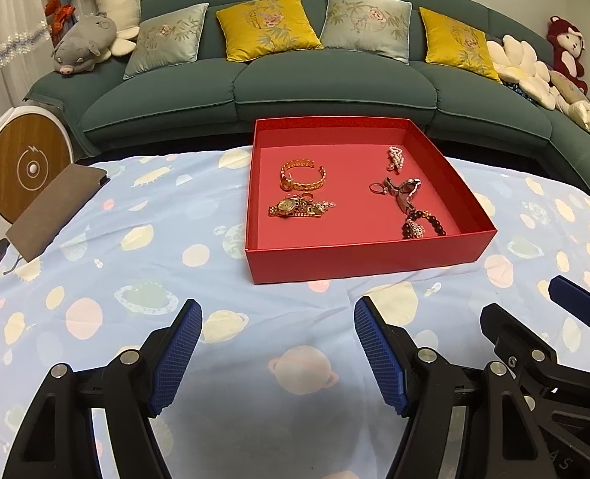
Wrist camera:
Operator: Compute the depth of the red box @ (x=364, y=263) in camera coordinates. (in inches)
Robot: 8.7 inches or so.
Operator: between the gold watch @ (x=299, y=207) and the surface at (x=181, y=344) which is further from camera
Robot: The gold watch @ (x=299, y=207) is farther.
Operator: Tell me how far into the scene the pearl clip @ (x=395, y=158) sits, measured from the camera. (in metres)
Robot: About 0.344 metres.
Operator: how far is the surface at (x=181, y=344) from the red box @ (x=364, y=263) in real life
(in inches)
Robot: My estimate is 6.7 inches.
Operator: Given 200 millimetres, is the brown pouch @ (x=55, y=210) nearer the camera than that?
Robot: No.
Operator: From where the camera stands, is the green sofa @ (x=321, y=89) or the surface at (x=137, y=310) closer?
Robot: I'd say the surface at (x=137, y=310).
